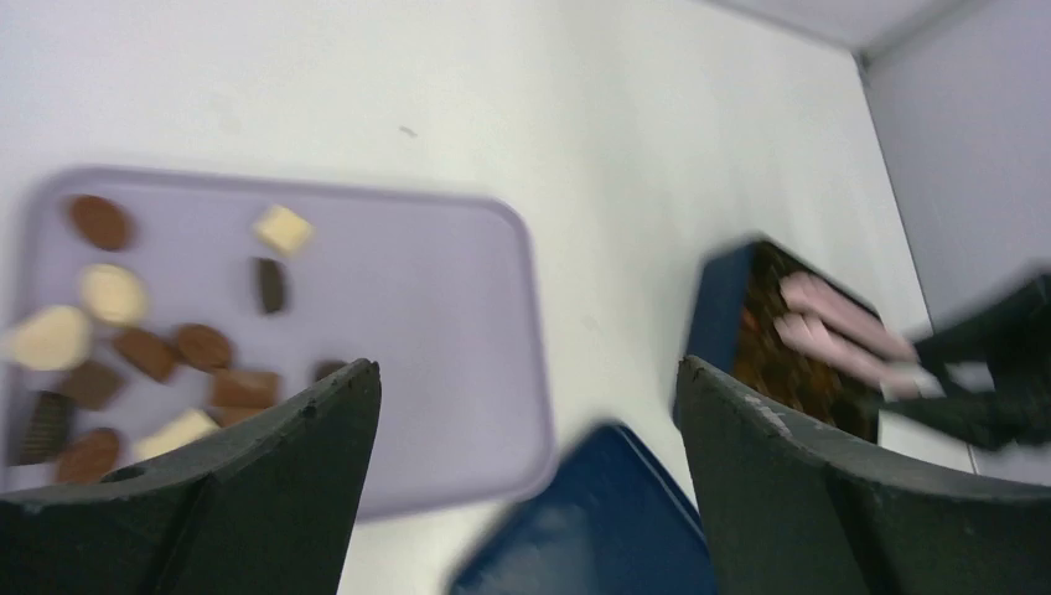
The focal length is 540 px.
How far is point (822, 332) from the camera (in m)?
0.318
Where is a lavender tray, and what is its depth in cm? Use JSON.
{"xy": [410, 272], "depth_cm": 38.3}
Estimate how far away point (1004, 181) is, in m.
0.672
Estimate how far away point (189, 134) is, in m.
0.342
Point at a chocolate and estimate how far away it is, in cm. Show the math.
Position in the image: (99, 220)
Edges: (87, 241), (113, 203)
Size in the image = sqrt((113 - 87)^2 + (241 - 203)^2) = 46 px
Physical size ≈ 2.5 cm
Depth = focal length * physical size / size in the image = 540 * 2.5 / 46 = 29.3 cm
